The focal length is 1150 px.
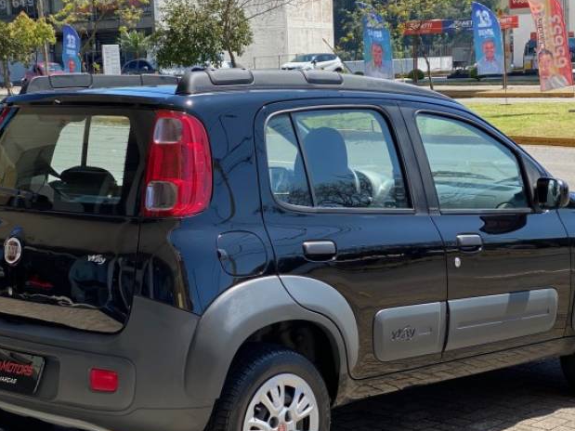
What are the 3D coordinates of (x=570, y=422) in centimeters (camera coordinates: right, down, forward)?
(144, 105, 582)

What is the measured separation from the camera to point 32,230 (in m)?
4.73

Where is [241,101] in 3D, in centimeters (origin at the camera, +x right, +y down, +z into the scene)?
(-19, -47, 474)

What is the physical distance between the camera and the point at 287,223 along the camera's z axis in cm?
471

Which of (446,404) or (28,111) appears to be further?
(446,404)

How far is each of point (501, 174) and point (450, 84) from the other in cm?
4175

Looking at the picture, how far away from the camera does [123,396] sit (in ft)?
14.2

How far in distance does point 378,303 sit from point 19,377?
5.06ft

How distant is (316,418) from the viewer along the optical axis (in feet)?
15.5

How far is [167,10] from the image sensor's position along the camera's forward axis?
4193 centimetres

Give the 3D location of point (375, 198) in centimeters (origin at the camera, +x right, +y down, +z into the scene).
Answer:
(40, -8, 518)

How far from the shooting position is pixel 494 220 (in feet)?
18.4

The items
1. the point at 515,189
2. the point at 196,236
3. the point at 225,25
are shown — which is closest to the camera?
the point at 196,236

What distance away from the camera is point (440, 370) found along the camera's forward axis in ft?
17.6

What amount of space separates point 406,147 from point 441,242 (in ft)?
1.55

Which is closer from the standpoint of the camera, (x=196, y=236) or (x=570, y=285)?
(x=196, y=236)

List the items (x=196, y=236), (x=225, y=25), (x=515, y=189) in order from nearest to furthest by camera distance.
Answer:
(x=196, y=236) < (x=515, y=189) < (x=225, y=25)

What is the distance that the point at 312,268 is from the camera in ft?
15.5

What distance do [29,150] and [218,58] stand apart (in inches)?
1474

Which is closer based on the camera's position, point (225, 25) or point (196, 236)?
point (196, 236)

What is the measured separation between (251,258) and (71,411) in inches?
36.5

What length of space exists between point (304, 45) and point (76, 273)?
241 feet

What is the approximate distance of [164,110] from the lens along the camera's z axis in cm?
454
